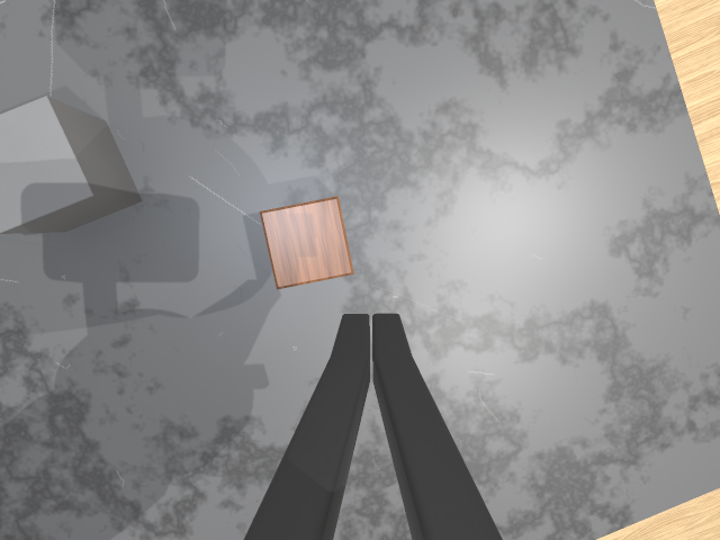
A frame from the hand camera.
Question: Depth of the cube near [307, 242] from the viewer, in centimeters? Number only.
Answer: 18.8

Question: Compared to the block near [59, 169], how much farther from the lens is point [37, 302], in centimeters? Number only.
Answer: 4.9

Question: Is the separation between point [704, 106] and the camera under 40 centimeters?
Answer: No.

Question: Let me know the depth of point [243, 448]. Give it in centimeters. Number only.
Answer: 23.6

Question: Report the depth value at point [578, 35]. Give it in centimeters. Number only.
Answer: 21.8

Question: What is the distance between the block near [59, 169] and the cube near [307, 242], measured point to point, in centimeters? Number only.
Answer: 10.7

